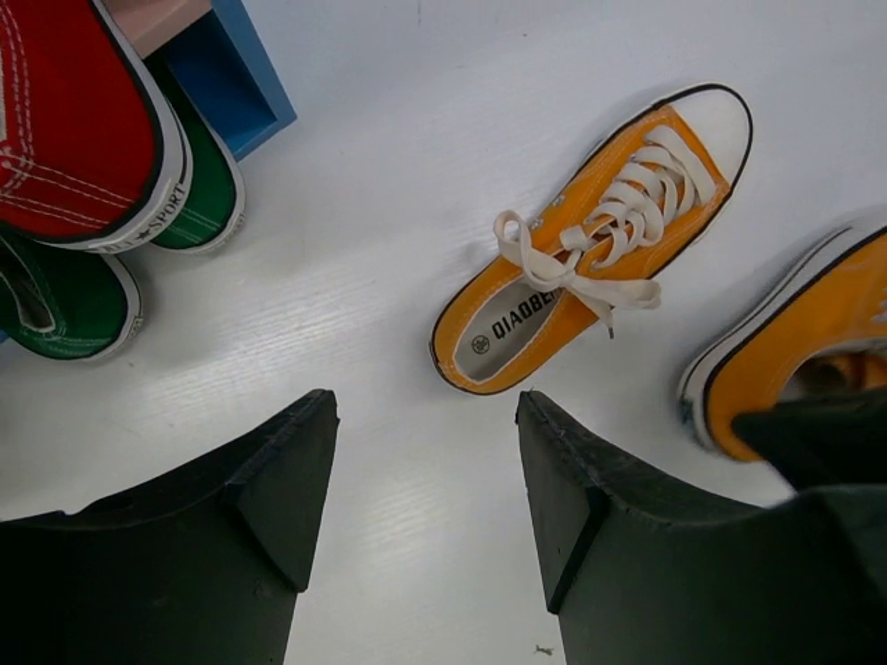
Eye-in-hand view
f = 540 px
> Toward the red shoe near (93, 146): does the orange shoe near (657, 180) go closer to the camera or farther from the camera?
closer
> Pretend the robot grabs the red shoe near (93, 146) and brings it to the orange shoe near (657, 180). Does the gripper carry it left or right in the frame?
right
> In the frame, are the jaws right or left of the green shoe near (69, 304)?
right
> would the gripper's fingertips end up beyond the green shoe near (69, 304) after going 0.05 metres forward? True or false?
false
